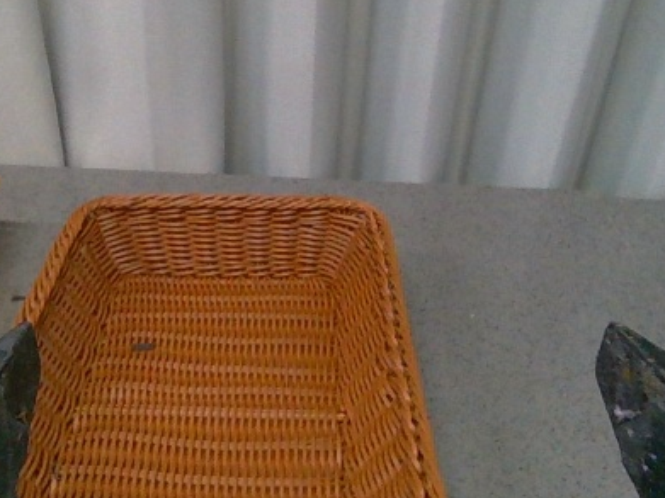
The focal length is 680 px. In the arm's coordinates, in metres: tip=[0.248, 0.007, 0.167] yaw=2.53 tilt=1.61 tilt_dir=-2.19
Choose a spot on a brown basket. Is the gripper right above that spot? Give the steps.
Brown basket: pixel (232, 427)
Where the gripper would land: below the picture
Error right in the picture ≈ -0.026 m
Error up in the picture ≈ 0.219 m
Picture right, in the arm's axes = (cos(yaw), sin(yaw)) = (cos(2.53), sin(2.53)) = (-0.819, 0.574)
Picture up, in the arm's axes = (-sin(yaw), cos(yaw)) = (-0.574, -0.819)
Move = error right · picture right + error up · picture up = -0.026 · (-0.819, 0.574) + 0.219 · (-0.574, -0.819) = (-0.104, -0.194) m
New position = tip + move = (0.248, 0.007) + (-0.104, -0.194) = (0.144, -0.187) m
Length of the move = √((-0.104)² + (-0.194)²) = 0.220 m
Lined up (within 0.02 m)? 0.220 ≥ 0.02, so no
